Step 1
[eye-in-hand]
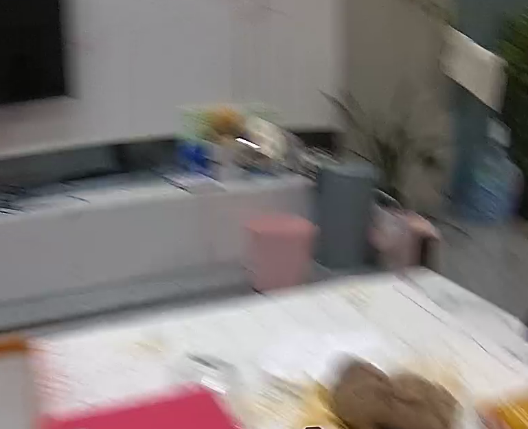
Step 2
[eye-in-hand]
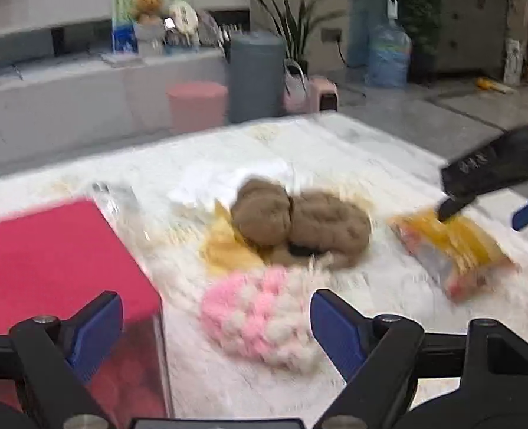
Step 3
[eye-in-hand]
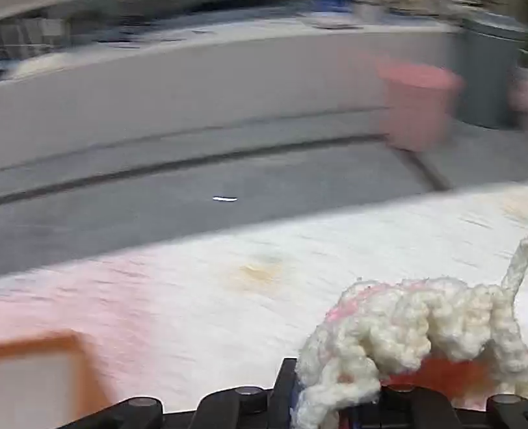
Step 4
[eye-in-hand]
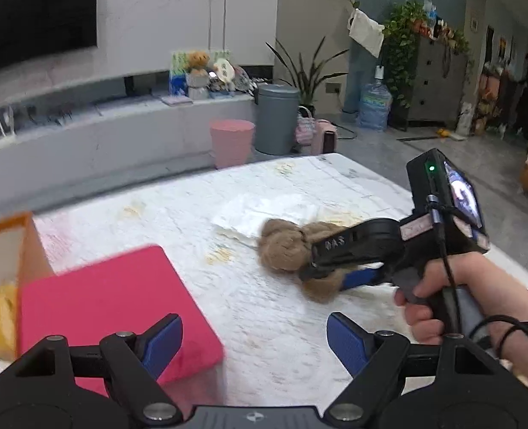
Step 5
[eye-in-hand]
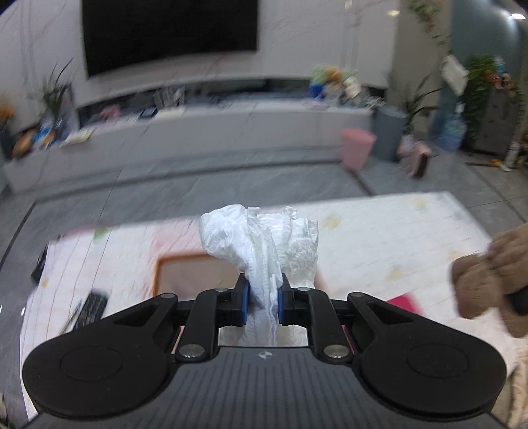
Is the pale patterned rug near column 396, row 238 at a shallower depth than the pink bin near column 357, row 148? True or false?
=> true
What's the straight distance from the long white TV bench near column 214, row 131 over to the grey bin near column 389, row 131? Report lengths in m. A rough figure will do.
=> approx 1.2 meters
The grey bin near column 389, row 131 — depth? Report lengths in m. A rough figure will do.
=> Roughly 1.5 meters from the viewpoint.
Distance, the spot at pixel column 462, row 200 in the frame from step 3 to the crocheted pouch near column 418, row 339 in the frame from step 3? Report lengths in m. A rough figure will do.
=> Roughly 0.5 meters.
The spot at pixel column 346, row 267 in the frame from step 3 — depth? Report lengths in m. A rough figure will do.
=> The spot at pixel column 346, row 267 in the frame from step 3 sits about 0.5 meters away.
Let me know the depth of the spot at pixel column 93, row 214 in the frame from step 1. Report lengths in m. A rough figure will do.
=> 1.7 meters, roughly.
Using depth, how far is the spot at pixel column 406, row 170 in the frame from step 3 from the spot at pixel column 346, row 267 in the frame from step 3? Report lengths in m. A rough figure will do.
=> About 1.0 meters, straight-line.
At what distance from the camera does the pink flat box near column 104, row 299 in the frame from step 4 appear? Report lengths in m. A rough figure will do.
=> Depth: 0.2 meters.
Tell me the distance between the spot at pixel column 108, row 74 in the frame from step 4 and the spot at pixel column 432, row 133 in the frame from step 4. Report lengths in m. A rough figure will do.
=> approx 2.9 meters
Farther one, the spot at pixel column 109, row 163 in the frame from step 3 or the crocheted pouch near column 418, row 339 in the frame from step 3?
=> The spot at pixel column 109, row 163 in the frame from step 3 is further.
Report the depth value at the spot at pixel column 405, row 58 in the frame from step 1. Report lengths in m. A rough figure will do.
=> Somewhere near 2.4 meters.
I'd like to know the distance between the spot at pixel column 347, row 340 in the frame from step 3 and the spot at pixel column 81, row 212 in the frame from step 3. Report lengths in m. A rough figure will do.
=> Approximately 1.3 meters.
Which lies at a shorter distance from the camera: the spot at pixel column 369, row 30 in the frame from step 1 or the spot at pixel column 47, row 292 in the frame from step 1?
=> It's the spot at pixel column 47, row 292 in the frame from step 1.
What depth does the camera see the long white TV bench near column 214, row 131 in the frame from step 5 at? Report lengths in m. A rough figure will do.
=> That's 1.5 meters.
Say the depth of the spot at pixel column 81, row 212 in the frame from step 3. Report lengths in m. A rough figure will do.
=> 1.3 meters.
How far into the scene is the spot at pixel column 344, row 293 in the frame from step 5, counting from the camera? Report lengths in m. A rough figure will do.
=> 0.4 meters or so.
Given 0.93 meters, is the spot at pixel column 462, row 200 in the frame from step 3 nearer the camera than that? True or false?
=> true
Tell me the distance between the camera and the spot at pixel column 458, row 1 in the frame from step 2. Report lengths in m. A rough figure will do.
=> It's 2.6 meters away.
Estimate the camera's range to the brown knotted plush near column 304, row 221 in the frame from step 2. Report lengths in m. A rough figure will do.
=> Maybe 0.4 meters.
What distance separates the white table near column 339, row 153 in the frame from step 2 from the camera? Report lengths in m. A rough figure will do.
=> About 0.6 meters.
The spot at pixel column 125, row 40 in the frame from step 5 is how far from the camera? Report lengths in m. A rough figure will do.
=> That's 1.1 meters.
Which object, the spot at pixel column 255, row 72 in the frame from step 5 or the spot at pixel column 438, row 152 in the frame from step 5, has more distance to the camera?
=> The spot at pixel column 438, row 152 in the frame from step 5 is more distant.
